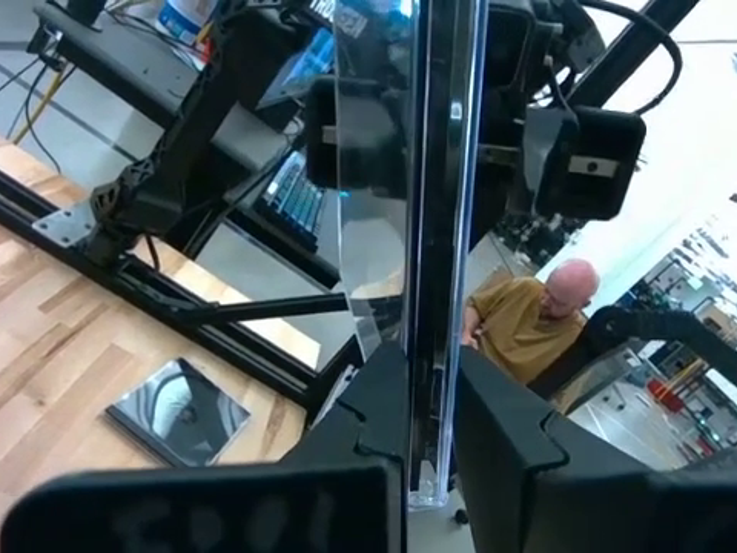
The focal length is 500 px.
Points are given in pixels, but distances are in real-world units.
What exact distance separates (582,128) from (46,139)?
271.7 centimetres

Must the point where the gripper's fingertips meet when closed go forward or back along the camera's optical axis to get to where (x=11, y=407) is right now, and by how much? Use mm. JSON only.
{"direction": "forward", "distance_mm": 371}

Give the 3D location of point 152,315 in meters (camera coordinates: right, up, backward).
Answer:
(-0.295, -0.054, -0.694)

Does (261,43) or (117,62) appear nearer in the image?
(261,43)

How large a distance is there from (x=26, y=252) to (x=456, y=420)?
2.319 ft

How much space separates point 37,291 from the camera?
603 millimetres

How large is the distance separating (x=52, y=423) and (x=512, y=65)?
0.516 m

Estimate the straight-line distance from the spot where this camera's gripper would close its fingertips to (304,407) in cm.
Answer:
67.1

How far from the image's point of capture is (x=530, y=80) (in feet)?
0.931

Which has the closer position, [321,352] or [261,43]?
[261,43]

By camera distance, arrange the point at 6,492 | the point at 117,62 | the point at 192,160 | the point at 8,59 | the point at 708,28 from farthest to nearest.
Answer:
the point at 708,28
the point at 8,59
the point at 117,62
the point at 192,160
the point at 6,492

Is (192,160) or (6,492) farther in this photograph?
(192,160)

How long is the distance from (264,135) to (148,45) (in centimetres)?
29.7

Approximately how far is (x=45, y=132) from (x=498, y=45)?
272.8cm

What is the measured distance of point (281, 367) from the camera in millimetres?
769

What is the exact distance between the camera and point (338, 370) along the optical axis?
0.720 metres

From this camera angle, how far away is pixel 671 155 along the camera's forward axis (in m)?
3.551

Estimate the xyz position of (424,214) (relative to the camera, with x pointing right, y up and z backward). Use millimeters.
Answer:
(10, 11, -90)

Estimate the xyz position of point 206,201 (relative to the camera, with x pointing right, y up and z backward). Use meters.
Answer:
(-0.325, 0.150, -1.020)

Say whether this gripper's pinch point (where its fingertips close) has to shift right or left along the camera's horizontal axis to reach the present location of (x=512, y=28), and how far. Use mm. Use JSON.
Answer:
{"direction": "right", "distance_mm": 62}

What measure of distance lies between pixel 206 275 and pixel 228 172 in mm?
257

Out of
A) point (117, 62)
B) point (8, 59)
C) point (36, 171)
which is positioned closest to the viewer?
point (36, 171)

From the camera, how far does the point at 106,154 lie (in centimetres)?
264.0

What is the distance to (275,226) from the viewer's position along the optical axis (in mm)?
1014

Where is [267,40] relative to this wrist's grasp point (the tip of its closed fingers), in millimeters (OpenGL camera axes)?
(-121, 270, -423)

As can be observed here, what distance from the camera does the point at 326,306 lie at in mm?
679

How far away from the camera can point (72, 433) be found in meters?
0.497
